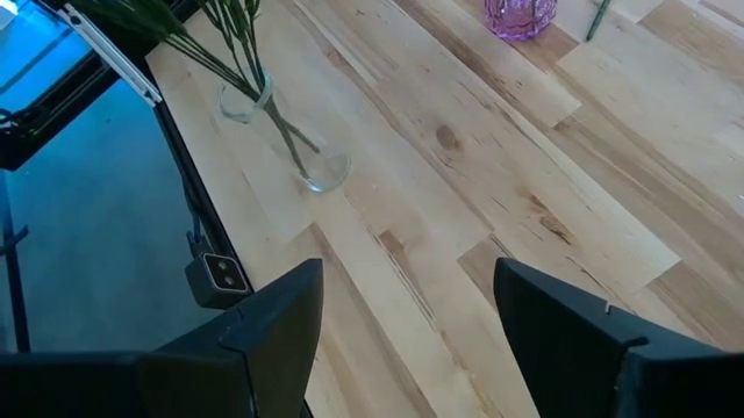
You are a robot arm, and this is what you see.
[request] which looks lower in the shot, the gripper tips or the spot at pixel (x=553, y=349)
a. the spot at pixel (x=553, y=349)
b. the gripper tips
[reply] a
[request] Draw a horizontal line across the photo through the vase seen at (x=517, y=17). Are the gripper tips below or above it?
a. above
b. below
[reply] b
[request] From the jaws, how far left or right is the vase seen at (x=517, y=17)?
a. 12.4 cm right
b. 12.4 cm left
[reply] a
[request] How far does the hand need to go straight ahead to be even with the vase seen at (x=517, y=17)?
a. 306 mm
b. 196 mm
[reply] a
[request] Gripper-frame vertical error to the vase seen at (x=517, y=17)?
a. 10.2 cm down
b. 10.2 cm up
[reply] b
